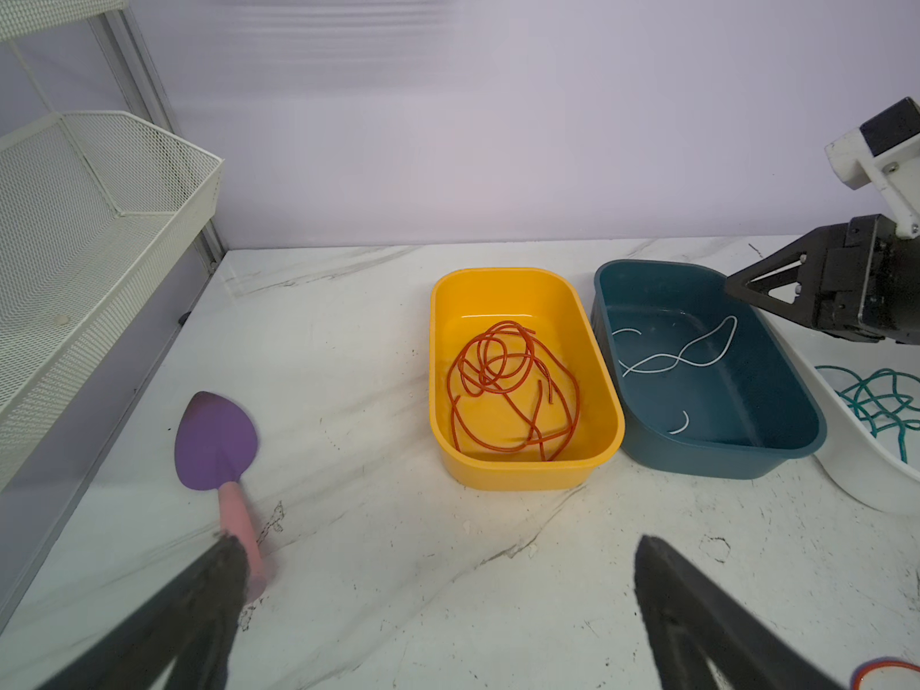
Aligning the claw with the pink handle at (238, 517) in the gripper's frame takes 6.5 inches to the left and 6.8 inches down.
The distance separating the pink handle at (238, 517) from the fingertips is 11.4 inches.
